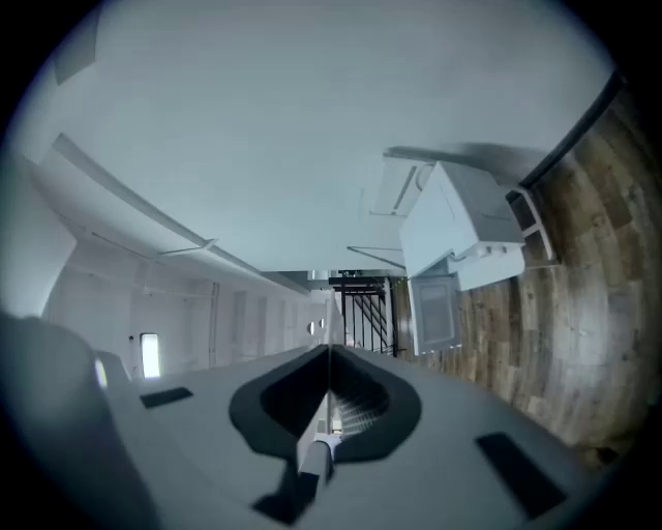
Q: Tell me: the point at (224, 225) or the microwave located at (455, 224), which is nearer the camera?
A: the microwave located at (455, 224)
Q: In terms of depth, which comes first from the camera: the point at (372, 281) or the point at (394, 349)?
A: the point at (394, 349)
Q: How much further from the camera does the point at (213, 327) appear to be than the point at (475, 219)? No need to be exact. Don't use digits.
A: seven feet
